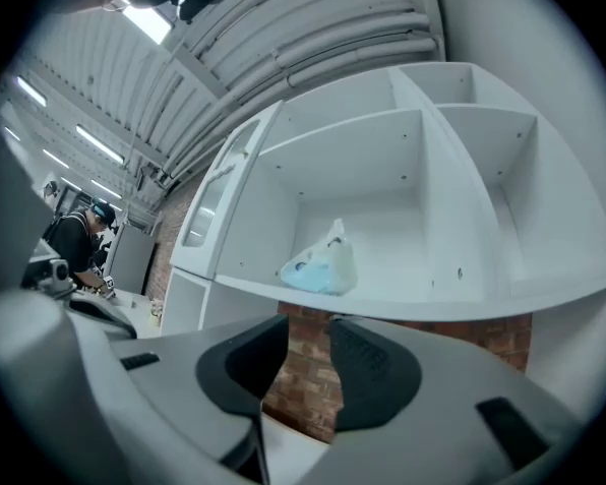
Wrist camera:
- Calculate the distance from the surface at [437, 219] to the surface at [265, 278].
- About 40.3 cm.
- Calculate the distance from the surface at [293, 344] to the surface at [292, 308].
- About 11.9 cm.
- Calculate the distance from the surface at [180, 316] to the surface at [271, 266].
- About 36.3 cm.
- camera to the surface at [292, 308] distance pls
- About 50.1 cm.
- Please report the distance between the lens and the surface at [293, 344].
- About 45.4 cm.
- Please tell me the depth of the surface at [437, 219] as seen from the camera.
- About 22.0 cm.
- Is the surface at [356, 176] less than 20 cm from the camera? Return a boolean.
- False
- depth of the surface at [271, 266]
- About 41.5 cm.
